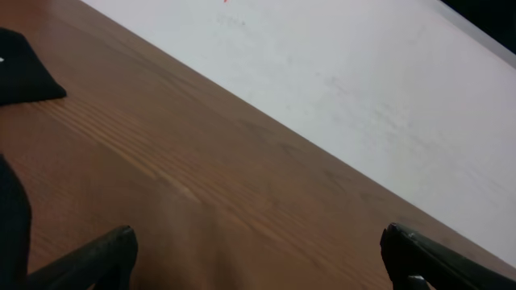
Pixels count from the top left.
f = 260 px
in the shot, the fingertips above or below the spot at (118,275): Above.
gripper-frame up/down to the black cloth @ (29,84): Up 0.1 centimeters.
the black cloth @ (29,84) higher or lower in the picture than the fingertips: Higher.
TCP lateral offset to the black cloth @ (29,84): Left 27.4 centimeters.
